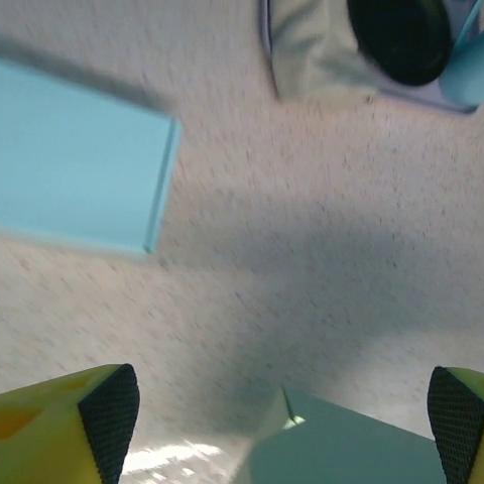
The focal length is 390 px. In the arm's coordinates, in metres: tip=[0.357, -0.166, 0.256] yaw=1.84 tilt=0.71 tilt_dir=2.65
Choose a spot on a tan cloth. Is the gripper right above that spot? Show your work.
Tan cloth: at (319, 65)
Going straight down, the gripper lands at: (124, 290)
Gap right in the image ≈ 0.156 m
Gap up in the image ≈ 0.199 m
Image right, in the arm's axes = (cos(yaw), sin(yaw)) = (cos(1.84), sin(1.84)) = (-0.266, 0.964)
Image up, in the arm's axes = (-sin(yaw), cos(yaw)) = (-0.964, -0.266)
Move = gap right * image right + gap up * image up = 0.156 * (-0.266, 0.964) + 0.199 * (-0.964, -0.266) = (-0.233, 0.097) m
Goal = tip + move = (0.357, -0.166) + (-0.233, 0.097) = (0.124, -0.069) m
Distance to move = sqrt((-0.233)^2 + 0.097^2) = 0.252 m
Lined up (within 0.02 m)? 0.252 >= 0.02, so no
